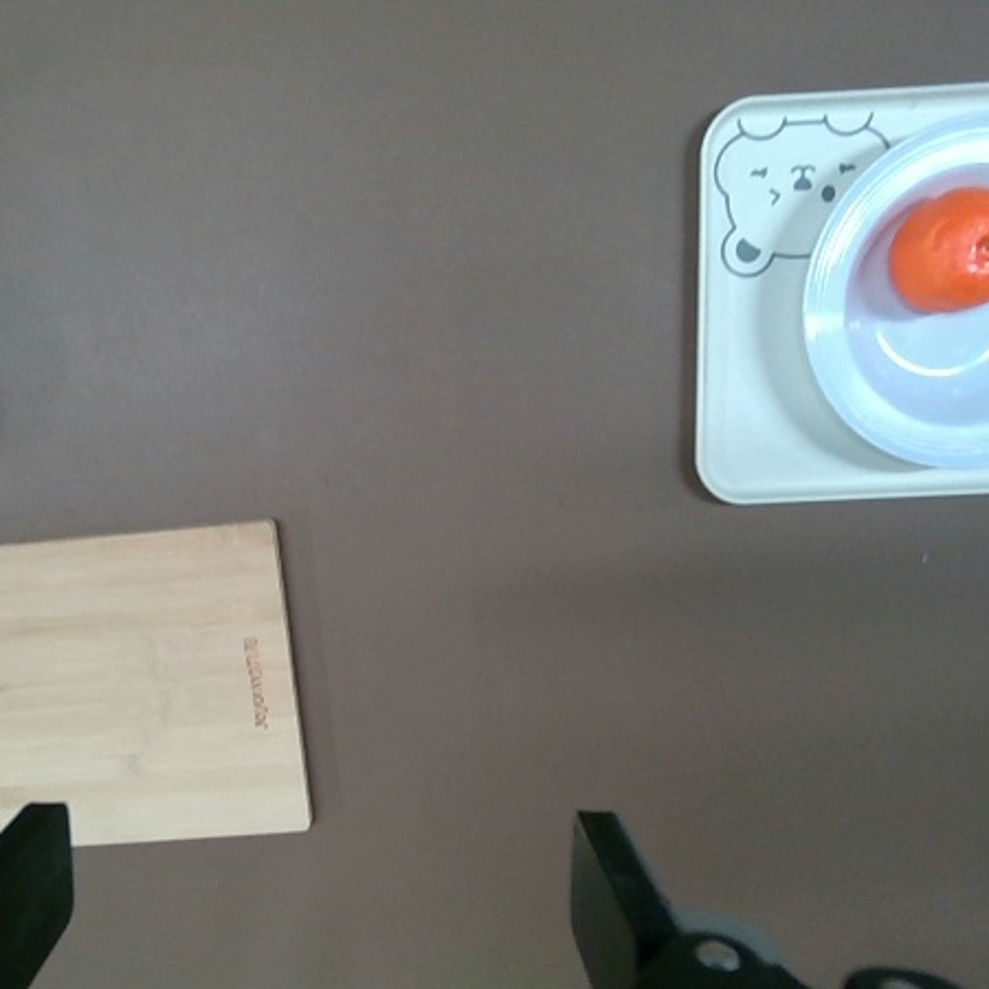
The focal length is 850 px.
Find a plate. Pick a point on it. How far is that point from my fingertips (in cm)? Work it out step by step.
Where the fingertips would meet: pixel (322, 859), depth: about 16.4 cm
Plate: pixel (932, 387), depth: about 58.4 cm
Ahead = object depth - fingertip depth = 58.4 - 16.4 = 42.0 cm
Right of the fingertips: about 39.5 cm
Down from the fingertips: about -16.5 cm
Distance = sqrt(ahead^2 + right^2 + down^2) = sqrt(42.0^2 + 39.5^2 + (-16.5)^2) = 60.0 cm
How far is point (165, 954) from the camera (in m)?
0.684
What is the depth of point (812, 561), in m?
0.610
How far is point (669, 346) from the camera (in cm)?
58.8
